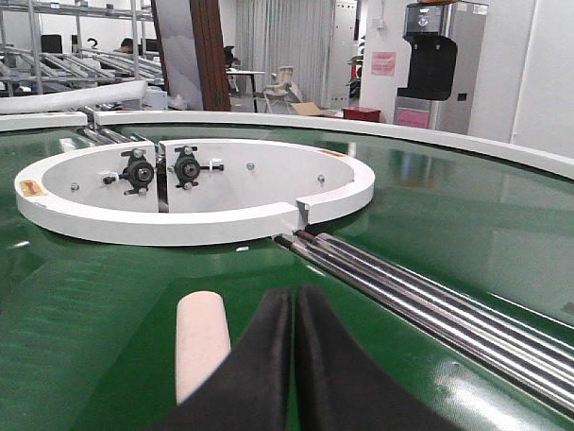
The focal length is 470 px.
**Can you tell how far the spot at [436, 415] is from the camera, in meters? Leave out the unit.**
0.065

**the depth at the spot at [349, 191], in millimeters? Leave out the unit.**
781

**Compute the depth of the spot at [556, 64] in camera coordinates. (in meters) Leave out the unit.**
3.102

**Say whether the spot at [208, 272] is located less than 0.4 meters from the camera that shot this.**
no

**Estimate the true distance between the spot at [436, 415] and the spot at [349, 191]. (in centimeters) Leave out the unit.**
72.5

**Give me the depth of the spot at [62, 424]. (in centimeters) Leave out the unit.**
34.3

